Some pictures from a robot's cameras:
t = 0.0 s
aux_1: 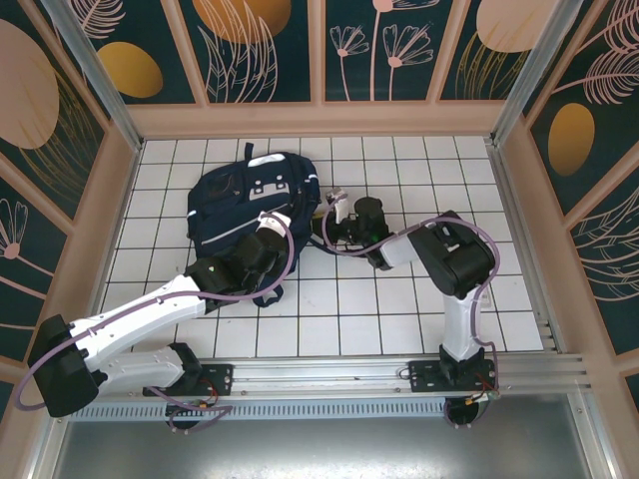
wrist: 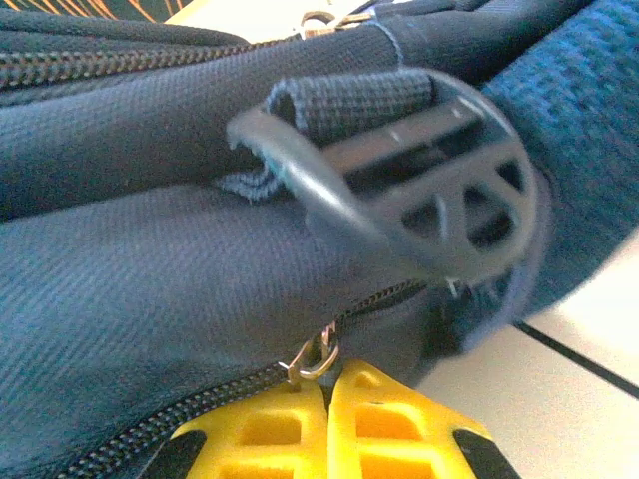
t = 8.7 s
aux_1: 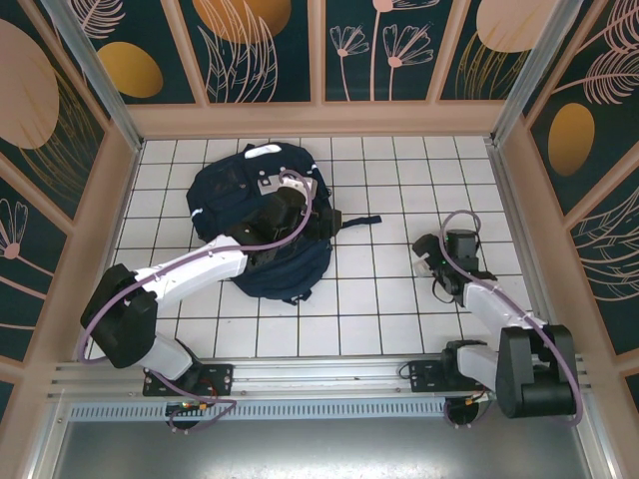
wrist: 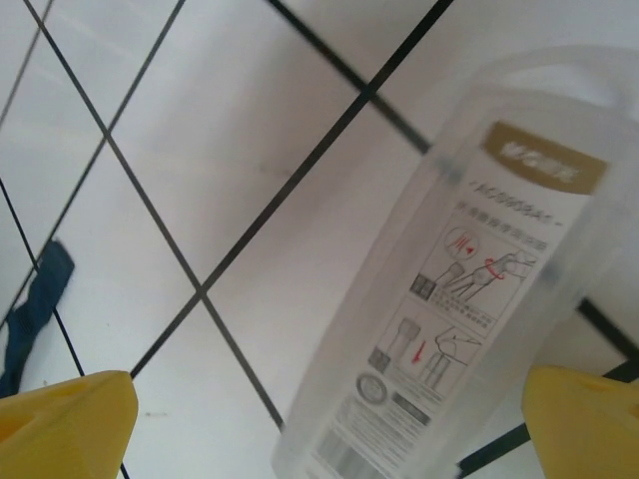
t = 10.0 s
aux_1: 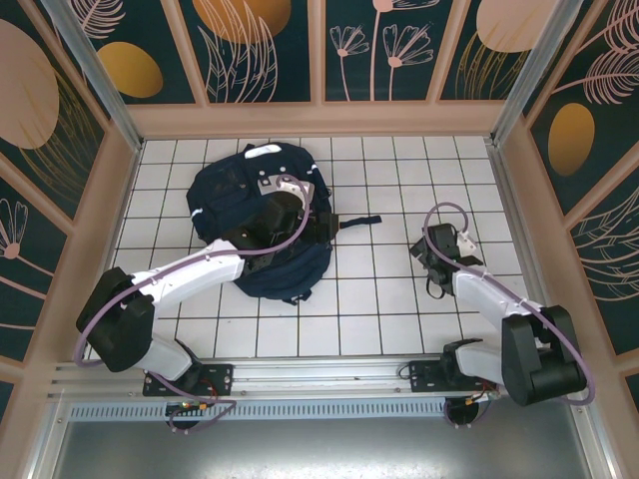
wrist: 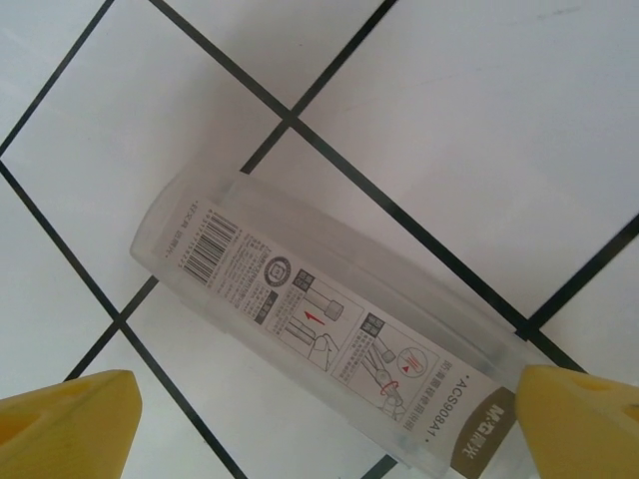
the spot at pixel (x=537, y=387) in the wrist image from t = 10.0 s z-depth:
3.3 inches
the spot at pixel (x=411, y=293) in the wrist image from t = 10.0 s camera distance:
4.8 inches
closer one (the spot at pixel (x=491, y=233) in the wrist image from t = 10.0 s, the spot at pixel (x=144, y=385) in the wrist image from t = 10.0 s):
the spot at pixel (x=491, y=233) in the wrist image from t = 10.0 s
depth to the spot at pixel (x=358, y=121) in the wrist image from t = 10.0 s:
5.1 inches
